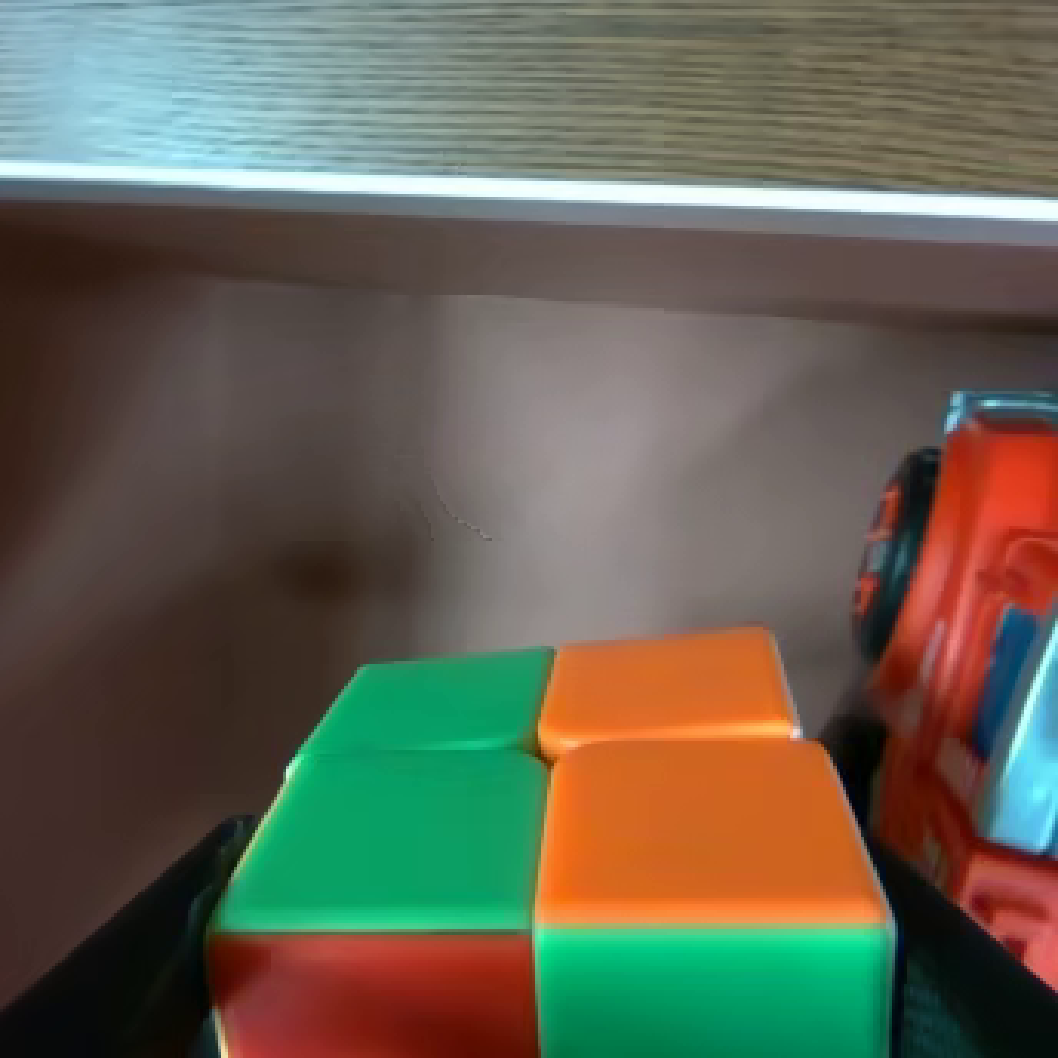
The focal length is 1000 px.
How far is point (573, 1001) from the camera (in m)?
0.07
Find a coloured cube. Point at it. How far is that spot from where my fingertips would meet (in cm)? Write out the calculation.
Where the fingertips would meet: at (555, 867), depth ≈ 9.5 cm
Coloured cube: at (678, 687), depth ≈ 9.4 cm
Ahead = object depth - fingertip depth = 9.4 - 9.5 = -0.1 cm
Right of the fingertips ≈ 1.2 cm
Down from the fingertips ≈ -1.7 cm
Total distance = √(ahead² + right² + down²) = √((-0.1)² + 1.2² + (-1.7)²) = 2.1 cm
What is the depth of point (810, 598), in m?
0.17
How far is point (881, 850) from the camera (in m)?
0.08
